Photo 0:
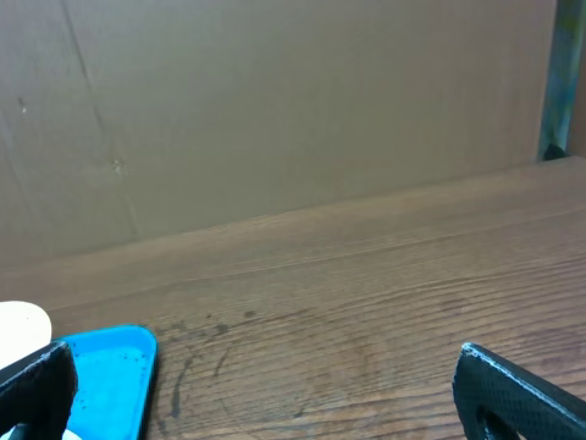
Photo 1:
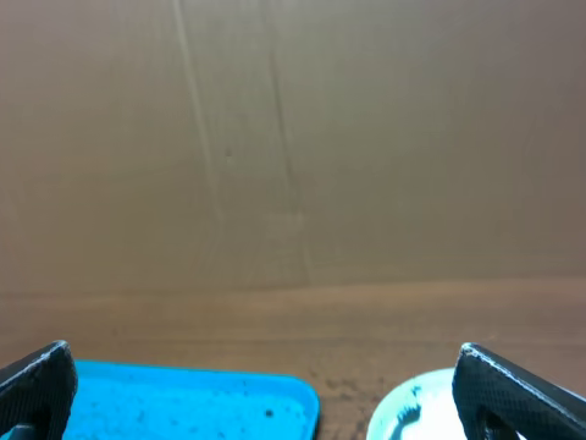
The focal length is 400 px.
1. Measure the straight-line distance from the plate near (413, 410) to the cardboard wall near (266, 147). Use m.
0.416 m.
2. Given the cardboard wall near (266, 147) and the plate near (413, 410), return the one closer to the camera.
The plate.
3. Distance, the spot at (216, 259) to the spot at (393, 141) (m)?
0.359 m.
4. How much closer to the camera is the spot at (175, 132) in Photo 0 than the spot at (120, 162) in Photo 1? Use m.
0.120 m.
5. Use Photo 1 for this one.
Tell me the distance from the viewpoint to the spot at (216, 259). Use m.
0.705 m.
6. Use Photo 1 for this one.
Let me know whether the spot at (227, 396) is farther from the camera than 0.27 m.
Yes.
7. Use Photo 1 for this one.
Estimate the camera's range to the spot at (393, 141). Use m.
0.577 m.
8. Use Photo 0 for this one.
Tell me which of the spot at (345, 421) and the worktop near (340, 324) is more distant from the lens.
The worktop near (340, 324).
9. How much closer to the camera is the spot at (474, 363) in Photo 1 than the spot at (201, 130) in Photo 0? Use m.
0.491 m.
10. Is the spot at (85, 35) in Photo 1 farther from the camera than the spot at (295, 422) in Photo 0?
Yes.
